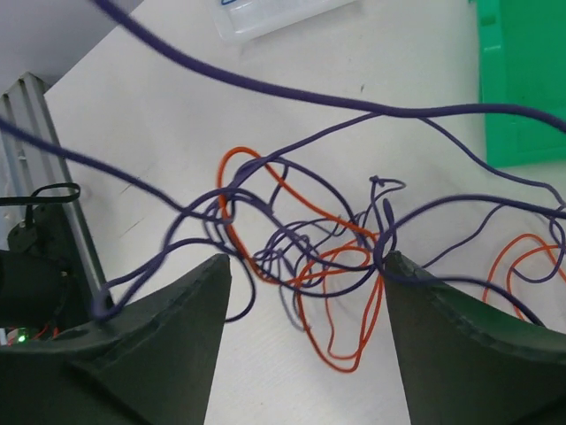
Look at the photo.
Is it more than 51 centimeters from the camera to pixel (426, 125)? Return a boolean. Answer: False
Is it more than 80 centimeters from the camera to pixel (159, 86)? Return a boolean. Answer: False
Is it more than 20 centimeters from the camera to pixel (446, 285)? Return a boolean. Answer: False
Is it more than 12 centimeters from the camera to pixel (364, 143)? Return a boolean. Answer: True
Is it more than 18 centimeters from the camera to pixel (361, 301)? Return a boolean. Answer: True
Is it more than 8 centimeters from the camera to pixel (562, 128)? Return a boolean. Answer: True
